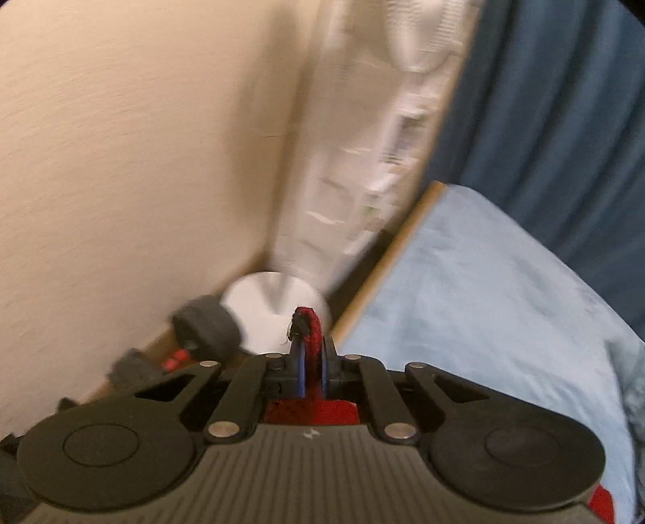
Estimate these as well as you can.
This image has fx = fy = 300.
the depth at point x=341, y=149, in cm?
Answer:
Along the camera's viewing axis, point x=341, y=149 is 71.4 cm out.
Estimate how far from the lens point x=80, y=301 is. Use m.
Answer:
The distance from the camera to point x=80, y=301 is 0.429 m.
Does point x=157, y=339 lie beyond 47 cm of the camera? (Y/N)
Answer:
Y
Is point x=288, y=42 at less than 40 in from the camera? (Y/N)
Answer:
Y
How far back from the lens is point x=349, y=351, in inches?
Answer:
Point x=349, y=351 sits 17.5 in from the camera.
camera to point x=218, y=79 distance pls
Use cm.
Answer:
Looking through the camera, point x=218, y=79 is about 43.9 cm away.
